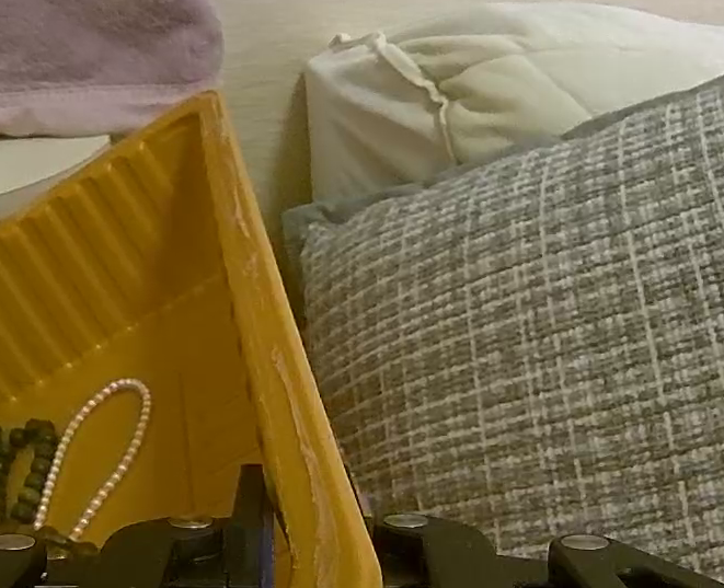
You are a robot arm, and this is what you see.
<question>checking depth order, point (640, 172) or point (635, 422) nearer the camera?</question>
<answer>Point (640, 172) and point (635, 422) differ in depth, and the closer of them is point (635, 422).</answer>
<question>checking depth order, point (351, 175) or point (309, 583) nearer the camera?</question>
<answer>Point (351, 175) and point (309, 583) differ in depth, and the closer of them is point (309, 583).</answer>
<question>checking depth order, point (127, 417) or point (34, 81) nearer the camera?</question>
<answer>Point (127, 417) and point (34, 81) differ in depth, and the closer of them is point (127, 417).</answer>
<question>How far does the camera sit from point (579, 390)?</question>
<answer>From the lens, point (579, 390) is about 25.0 centimetres away.</answer>
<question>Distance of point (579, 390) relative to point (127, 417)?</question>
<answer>Measured in 3D, the distance from point (127, 417) to point (579, 390) is 15.1 centimetres.</answer>
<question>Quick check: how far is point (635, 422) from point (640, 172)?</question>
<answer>The estimated distance from point (640, 172) to point (635, 422) is 9.0 centimetres.</answer>
